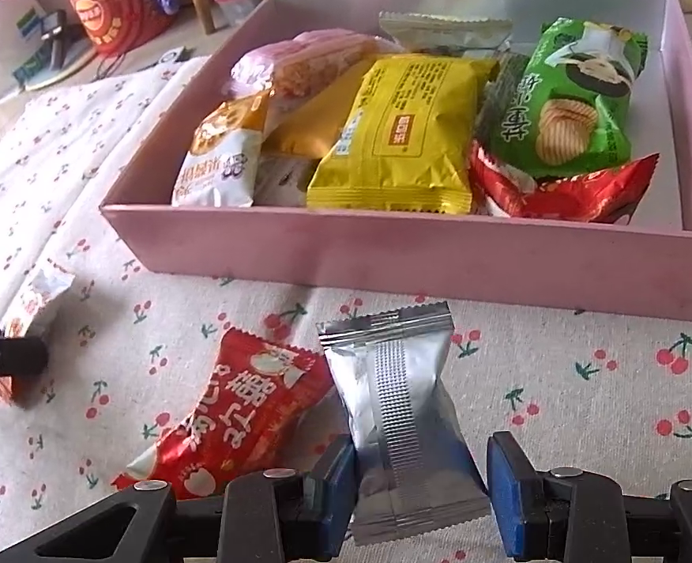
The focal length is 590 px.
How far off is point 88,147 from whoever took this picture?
Approx. 39.6cm
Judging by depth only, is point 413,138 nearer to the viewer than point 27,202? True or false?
True
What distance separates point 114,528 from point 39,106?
Approx. 52.6cm
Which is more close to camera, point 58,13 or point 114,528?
Point 114,528
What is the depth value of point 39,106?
Approx. 49.2cm
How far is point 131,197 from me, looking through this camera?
Approx. 26.3cm
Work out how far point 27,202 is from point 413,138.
Approx. 30.8cm
